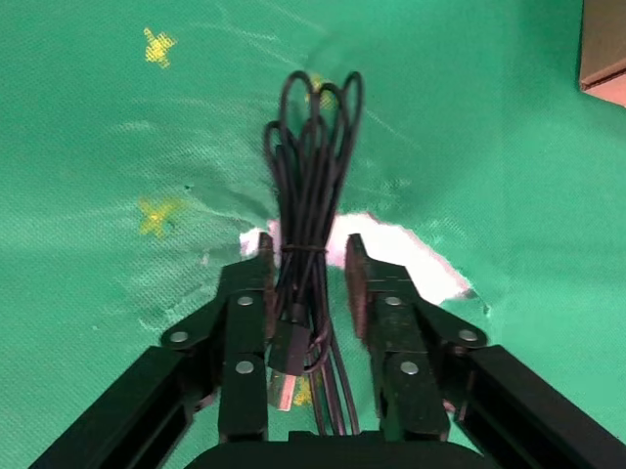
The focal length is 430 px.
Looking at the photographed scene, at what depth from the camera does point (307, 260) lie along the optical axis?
16.3 cm

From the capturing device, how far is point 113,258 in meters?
0.166

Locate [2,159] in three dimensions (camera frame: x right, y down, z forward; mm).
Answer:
(-119, -29, 155)

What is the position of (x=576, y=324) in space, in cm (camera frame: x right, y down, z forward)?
(13.1, 4.5, 22.0)

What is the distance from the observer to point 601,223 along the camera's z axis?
0.226 meters

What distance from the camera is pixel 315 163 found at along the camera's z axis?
0.174m

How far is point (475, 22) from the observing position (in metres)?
0.212

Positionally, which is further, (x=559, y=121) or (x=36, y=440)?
(x=559, y=121)

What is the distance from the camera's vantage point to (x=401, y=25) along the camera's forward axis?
0.661ft

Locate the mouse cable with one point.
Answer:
[312, 167]

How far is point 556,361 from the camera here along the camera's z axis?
21.6 cm

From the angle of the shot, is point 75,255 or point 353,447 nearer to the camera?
point 353,447

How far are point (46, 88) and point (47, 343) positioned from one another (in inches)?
3.94

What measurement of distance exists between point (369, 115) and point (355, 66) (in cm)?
2.3

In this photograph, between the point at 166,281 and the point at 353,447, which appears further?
the point at 166,281

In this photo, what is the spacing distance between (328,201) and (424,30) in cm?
9.9

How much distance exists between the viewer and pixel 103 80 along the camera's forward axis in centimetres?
16.7

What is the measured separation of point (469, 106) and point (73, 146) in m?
0.176
